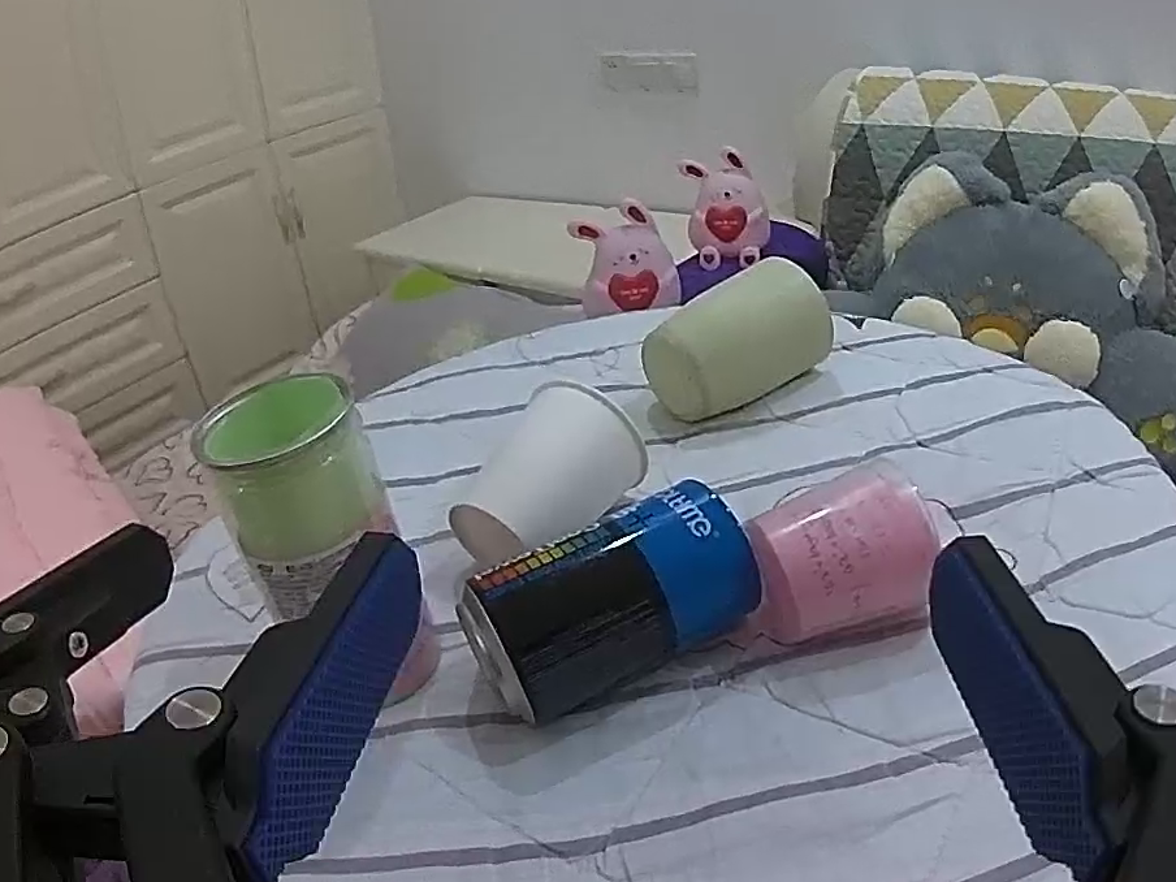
**Question:** Can I get the width of the pink cup at 848,548? (Unit: cm) Tell me briefly.
**Answer:** Maybe 7.0 cm.

**Question:** Nearer to camera: the pink cup at 848,548, or the white paper cup at 573,454? Answer in a sentence.
**Answer:** That would be the pink cup.

